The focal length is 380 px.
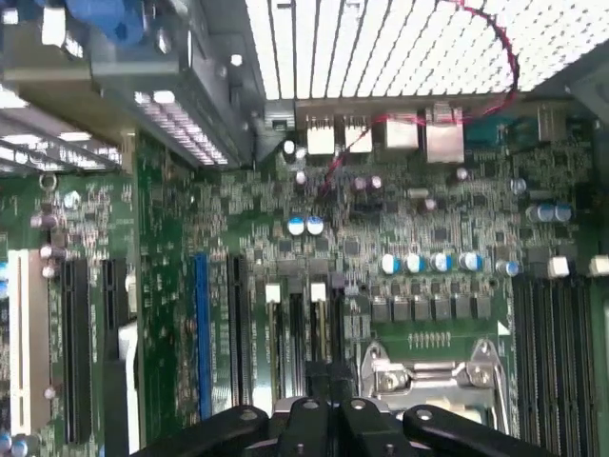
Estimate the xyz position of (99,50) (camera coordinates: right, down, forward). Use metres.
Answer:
(-0.045, -0.040, 0.081)

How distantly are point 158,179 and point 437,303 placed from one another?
0.459 ft

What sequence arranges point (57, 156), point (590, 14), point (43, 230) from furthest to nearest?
point (43, 230), point (57, 156), point (590, 14)

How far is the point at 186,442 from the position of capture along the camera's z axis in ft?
0.298

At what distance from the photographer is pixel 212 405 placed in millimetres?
184

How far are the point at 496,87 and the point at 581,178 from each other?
86mm

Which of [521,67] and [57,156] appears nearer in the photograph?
[521,67]

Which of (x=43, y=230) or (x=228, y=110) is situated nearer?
(x=228, y=110)

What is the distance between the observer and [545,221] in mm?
193

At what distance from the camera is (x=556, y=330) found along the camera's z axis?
18.9cm

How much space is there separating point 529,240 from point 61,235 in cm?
24.0

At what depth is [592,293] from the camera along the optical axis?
191 mm

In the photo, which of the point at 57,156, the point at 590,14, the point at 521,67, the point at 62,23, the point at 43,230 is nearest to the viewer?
the point at 62,23

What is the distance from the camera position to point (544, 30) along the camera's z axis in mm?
110

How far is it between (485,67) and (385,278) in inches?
4.07

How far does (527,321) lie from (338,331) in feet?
0.313

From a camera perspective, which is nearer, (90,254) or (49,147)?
(49,147)

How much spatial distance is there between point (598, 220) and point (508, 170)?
0.053m

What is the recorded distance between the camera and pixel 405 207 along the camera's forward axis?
19.3 cm

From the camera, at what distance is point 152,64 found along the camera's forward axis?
0.274 ft

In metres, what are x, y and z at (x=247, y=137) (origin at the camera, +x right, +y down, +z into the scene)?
(-0.026, -0.044, 0.172)

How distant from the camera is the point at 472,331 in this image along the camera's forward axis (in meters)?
0.191

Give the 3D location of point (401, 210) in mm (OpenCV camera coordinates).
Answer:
(50, -11, 193)
